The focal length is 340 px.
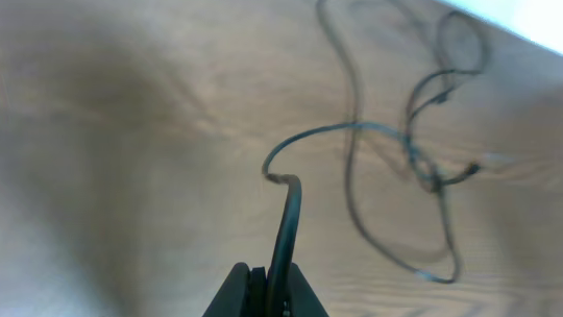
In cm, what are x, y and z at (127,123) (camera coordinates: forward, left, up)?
(32.3, 15.0, 3.4)

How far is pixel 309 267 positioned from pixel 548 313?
0.434m

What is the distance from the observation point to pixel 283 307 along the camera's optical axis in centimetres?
7.9

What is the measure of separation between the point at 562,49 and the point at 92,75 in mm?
1001

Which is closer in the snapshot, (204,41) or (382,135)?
(204,41)

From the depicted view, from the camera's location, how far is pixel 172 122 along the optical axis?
1.131ft

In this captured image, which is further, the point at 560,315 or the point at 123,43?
the point at 560,315

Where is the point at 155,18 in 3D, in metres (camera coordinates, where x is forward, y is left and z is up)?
(0.370, 0.140, 0.156)

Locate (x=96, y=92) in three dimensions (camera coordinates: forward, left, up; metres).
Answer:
(0.318, 0.179, 0.064)

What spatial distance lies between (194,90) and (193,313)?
0.225 m

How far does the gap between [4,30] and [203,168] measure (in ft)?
0.722

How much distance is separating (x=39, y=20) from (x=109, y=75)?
81 mm

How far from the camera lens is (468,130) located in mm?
576

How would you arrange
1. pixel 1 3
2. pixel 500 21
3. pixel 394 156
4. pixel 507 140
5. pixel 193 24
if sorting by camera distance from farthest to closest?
pixel 500 21, pixel 507 140, pixel 394 156, pixel 193 24, pixel 1 3

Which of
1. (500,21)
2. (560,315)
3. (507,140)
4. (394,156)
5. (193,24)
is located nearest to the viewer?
(193,24)

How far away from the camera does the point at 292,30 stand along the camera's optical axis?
45.9 cm

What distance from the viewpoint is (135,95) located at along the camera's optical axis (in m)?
0.335

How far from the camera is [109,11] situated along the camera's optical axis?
348 mm

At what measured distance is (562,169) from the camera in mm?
680

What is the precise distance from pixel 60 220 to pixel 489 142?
2.078 feet

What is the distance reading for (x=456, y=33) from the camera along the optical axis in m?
0.647

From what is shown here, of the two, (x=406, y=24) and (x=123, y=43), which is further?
(x=406, y=24)

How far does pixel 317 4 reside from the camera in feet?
1.628
